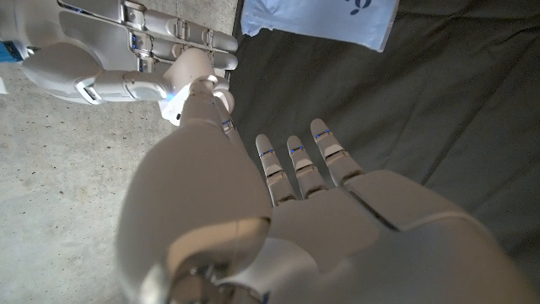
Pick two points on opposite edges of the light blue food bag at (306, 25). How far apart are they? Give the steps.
Real size: about 13.2 cm
Endpoints: (241, 25), (391, 25)
Apparent size = 391 - 241 = 150 px
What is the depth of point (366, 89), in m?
0.467
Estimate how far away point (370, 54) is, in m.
0.445
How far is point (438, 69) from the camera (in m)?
0.378
